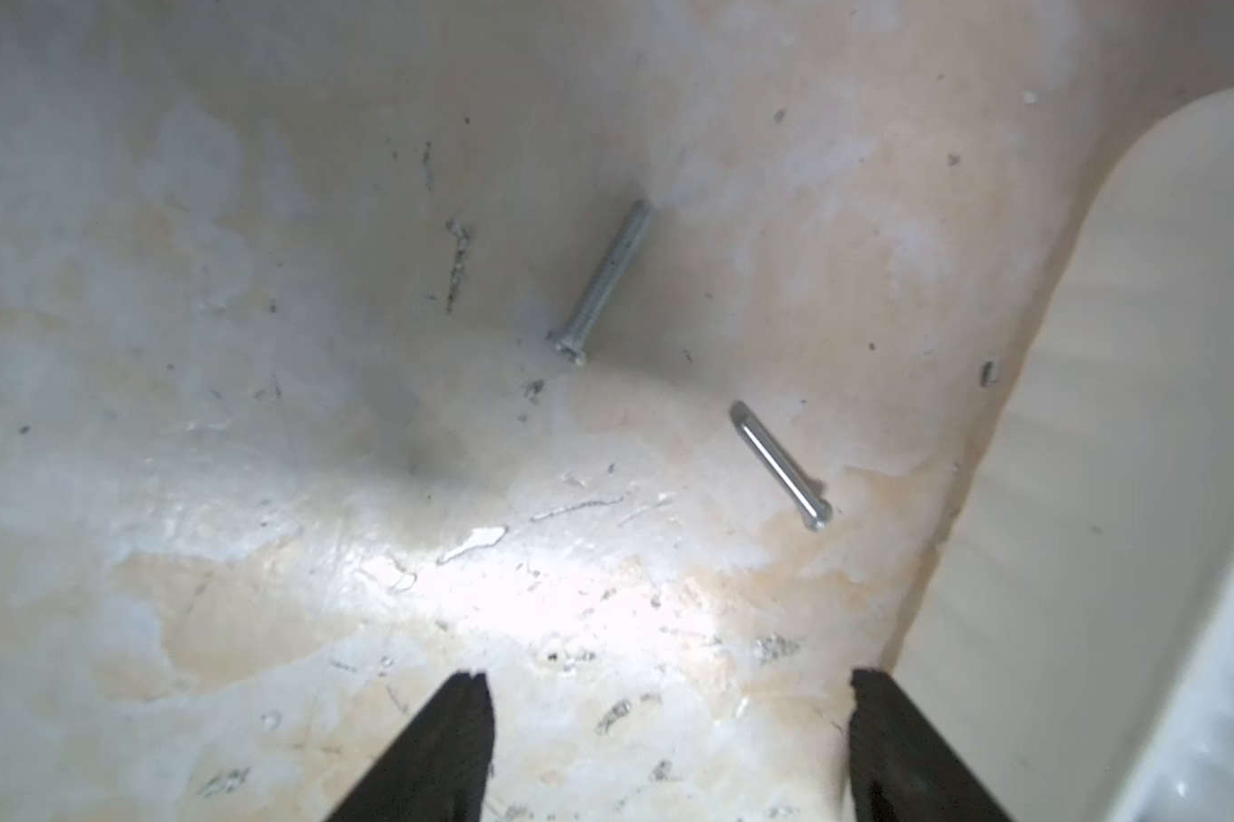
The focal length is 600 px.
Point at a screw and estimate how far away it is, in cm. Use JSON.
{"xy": [573, 339], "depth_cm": 12.4}
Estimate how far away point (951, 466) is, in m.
0.16
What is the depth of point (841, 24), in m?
0.13
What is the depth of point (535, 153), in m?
0.12
